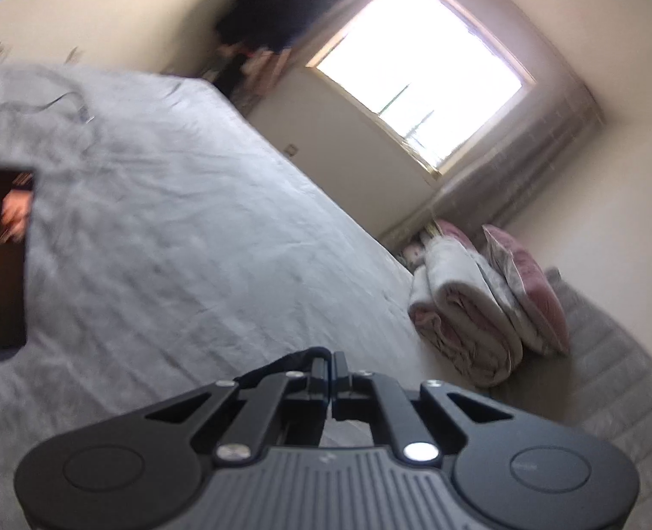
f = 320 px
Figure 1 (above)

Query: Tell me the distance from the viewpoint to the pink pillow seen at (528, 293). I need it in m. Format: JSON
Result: {"result_m": 0.97}
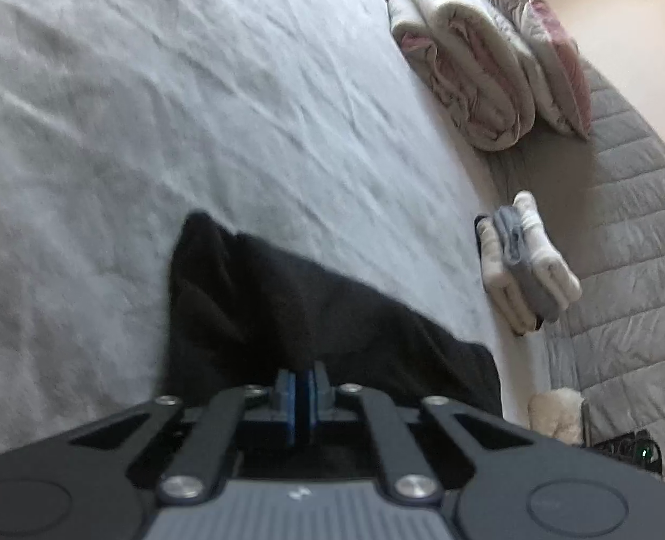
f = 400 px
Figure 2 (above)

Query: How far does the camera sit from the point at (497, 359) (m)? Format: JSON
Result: {"result_m": 0.55}
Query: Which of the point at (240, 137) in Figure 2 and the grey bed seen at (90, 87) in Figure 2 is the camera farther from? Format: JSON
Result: {"result": "point at (240, 137) in Figure 2"}
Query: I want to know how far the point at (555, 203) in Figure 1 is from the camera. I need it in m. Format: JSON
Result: {"result_m": 1.85}
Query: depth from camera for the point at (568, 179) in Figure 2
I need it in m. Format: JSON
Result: {"result_m": 1.05}
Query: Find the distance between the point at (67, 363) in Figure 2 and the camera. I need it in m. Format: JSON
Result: {"result_m": 0.11}
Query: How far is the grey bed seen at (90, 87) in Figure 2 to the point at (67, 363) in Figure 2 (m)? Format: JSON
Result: {"result_m": 0.13}
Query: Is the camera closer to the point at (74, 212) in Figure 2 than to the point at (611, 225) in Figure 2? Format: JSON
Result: {"result": true}
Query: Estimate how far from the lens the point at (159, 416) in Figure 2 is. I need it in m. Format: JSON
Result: {"result_m": 0.08}
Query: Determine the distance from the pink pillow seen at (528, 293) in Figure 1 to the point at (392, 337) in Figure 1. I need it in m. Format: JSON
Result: {"result_m": 0.57}
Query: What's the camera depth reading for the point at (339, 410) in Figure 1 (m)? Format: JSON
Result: {"result_m": 0.10}
